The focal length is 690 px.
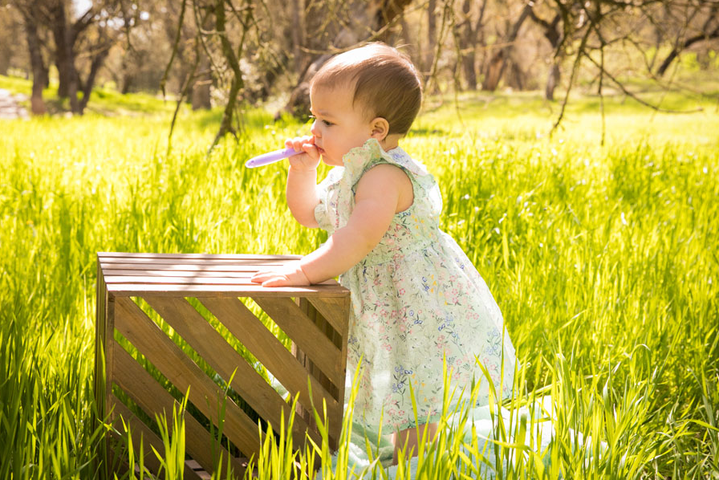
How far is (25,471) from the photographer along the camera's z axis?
1.23 meters

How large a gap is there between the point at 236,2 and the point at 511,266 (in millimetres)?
10301

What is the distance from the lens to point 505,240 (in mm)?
3060

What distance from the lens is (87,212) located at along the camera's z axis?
370cm

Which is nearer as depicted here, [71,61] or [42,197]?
[42,197]

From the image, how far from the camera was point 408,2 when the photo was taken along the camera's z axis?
808cm

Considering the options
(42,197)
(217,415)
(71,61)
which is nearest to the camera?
(217,415)

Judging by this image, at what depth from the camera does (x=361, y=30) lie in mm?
8862

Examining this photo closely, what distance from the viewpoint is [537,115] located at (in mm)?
15992

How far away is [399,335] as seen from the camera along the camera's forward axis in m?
2.03

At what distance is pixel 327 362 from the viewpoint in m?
1.79

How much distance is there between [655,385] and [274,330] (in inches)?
50.4

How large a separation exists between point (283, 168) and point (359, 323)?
2574 mm

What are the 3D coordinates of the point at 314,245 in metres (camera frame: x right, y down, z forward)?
(-0.22, 0.02, 3.28)

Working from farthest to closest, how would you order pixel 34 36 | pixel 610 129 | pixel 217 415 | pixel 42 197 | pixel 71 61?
1. pixel 71 61
2. pixel 34 36
3. pixel 610 129
4. pixel 42 197
5. pixel 217 415

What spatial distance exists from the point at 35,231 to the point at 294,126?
15.1 ft

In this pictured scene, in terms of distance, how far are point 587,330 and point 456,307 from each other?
67cm

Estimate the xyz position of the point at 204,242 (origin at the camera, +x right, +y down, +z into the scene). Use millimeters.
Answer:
(-725, 13, 3219)

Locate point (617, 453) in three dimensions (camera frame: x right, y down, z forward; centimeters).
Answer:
(56, 46, 152)

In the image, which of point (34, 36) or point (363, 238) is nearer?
point (363, 238)

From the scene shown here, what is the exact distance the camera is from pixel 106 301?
156cm

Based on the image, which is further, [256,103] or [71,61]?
[71,61]

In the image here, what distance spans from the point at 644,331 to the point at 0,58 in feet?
187
